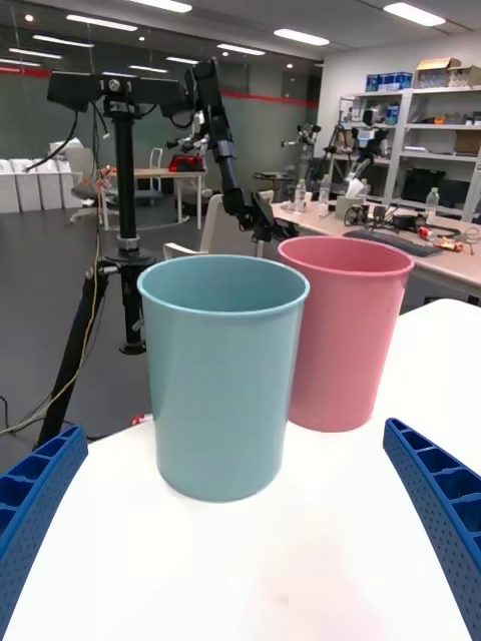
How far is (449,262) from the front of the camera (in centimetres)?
160.0

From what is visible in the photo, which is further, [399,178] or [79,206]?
[399,178]

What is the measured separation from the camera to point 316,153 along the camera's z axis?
26.087 feet

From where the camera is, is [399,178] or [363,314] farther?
[399,178]

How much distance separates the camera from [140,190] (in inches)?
244.83

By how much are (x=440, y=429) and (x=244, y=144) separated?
7697mm

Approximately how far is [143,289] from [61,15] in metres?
7.279

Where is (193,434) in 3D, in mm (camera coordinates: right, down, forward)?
(-42, 105, 370)

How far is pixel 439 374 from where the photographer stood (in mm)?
659

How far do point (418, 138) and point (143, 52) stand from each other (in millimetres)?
4806

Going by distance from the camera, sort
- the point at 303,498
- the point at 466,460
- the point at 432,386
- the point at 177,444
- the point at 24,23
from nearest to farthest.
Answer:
the point at 177,444
the point at 303,498
the point at 466,460
the point at 432,386
the point at 24,23

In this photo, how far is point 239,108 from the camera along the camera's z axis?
7.129m

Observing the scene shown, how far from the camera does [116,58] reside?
242.70 inches

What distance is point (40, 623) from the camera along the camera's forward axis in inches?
11.99

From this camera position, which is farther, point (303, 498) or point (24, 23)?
point (24, 23)

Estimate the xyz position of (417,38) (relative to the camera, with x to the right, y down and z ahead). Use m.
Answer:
(2.904, -4.625, 6.337)

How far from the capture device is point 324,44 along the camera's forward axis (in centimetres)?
697.2

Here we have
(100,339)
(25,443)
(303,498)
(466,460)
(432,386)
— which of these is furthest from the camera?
(100,339)

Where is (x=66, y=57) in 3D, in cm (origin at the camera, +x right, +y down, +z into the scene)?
(-256.7, -395.4, 580.3)

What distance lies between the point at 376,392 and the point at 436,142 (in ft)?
24.402

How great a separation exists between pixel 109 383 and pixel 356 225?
1573 millimetres

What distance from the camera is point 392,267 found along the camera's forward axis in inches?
20.08

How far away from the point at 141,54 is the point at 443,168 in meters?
5.330
